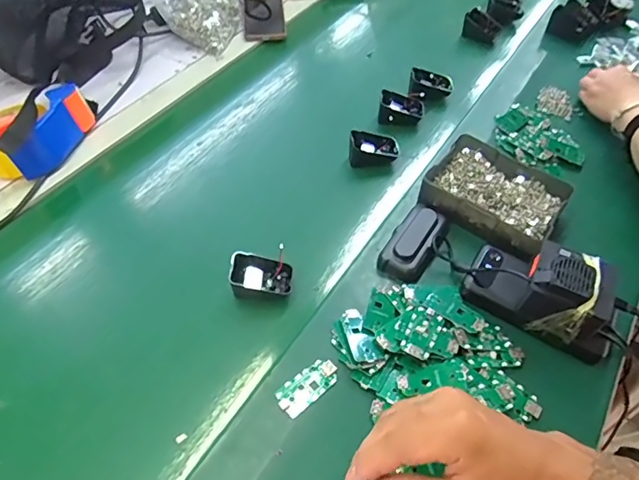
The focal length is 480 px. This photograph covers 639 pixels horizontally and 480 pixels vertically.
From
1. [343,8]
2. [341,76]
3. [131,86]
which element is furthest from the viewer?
[343,8]

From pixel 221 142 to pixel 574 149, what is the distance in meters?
0.515

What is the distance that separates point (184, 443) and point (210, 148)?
1.381ft

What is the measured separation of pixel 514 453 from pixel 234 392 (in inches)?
10.99

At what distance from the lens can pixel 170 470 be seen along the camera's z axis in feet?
1.421

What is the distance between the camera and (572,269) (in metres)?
0.477

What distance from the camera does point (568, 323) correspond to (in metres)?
0.477

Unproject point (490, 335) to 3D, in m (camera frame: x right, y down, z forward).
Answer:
(0.181, 0.101, 0.512)

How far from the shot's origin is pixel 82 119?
697 millimetres

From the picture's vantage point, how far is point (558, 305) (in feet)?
1.573

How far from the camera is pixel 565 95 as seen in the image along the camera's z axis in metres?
0.777

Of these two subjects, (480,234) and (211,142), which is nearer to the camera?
(480,234)

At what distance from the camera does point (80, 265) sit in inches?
22.69

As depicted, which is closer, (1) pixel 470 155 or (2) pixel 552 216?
(2) pixel 552 216

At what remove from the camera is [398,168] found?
68.7 cm

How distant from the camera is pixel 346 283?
0.551 metres

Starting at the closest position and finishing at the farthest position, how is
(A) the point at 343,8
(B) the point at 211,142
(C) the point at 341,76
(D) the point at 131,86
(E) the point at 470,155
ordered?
(E) the point at 470,155 → (B) the point at 211,142 → (D) the point at 131,86 → (C) the point at 341,76 → (A) the point at 343,8

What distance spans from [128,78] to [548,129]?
68.7 centimetres

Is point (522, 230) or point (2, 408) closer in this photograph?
point (2, 408)

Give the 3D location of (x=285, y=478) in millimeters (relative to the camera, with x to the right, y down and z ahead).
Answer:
(-30, 210, 425)

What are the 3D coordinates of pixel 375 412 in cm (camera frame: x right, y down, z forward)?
(5.3, 16.3, 45.8)

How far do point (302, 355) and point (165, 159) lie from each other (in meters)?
0.360

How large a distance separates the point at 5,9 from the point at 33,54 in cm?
8.0
